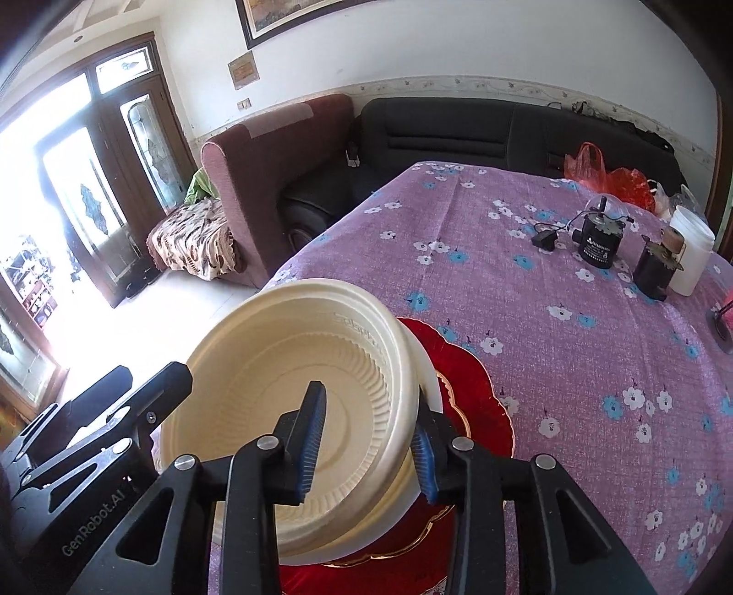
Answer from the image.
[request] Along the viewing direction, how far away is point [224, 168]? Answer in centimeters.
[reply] I'd say 94.7 centimeters.
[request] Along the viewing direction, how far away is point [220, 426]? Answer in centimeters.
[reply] I'd say 14.7 centimeters.
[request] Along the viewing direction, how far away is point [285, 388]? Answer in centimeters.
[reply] I'd say 16.7 centimeters.
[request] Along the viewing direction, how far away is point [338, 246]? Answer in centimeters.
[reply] I'd say 35.2 centimeters.
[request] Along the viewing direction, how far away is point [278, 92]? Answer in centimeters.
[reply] I'd say 153.2 centimeters.
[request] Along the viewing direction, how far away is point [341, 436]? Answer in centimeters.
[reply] I'd say 14.5 centimeters.
